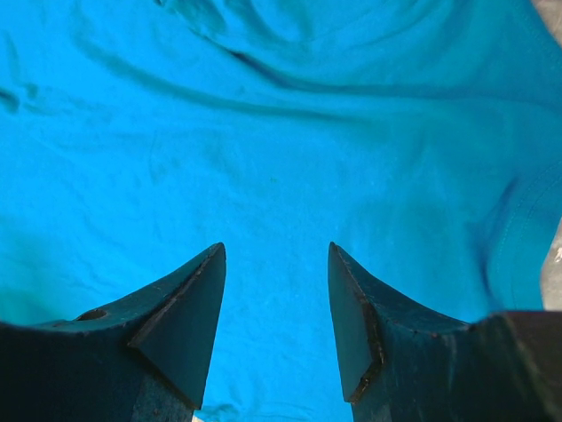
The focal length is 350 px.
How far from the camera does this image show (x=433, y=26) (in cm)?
18.9

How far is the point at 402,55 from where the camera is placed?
20.0 centimetres

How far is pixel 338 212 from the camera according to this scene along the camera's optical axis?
0.246 m

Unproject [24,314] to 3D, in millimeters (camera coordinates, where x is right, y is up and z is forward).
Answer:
(-345, -140, 471)

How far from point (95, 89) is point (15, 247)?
257mm

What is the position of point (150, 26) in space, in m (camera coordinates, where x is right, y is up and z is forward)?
(-0.098, 0.139, 0.261)

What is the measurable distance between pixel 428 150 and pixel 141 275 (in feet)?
0.945

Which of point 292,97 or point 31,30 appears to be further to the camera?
point 31,30

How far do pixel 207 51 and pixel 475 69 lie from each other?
0.570 feet

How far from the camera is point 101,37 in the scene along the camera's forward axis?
0.282 m

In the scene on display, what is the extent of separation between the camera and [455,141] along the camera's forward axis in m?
0.202

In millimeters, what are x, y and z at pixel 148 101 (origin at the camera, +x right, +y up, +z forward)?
(-107, 88, 283)

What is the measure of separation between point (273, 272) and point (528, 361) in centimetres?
25.9

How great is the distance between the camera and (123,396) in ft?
0.211

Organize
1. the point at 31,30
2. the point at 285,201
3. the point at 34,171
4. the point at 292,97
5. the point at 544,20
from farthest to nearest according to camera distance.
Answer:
the point at 34,171, the point at 31,30, the point at 285,201, the point at 292,97, the point at 544,20

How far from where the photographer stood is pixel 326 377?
29.5 centimetres

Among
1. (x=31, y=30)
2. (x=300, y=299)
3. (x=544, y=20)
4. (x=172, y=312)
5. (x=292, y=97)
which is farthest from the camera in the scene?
(x=31, y=30)

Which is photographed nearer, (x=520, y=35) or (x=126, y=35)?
(x=520, y=35)

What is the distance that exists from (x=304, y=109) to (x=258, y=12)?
6.8 cm

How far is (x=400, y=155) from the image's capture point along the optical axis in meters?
0.218

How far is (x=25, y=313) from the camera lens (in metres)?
0.469

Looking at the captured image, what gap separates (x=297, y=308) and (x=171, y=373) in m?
0.210

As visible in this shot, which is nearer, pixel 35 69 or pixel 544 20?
pixel 544 20
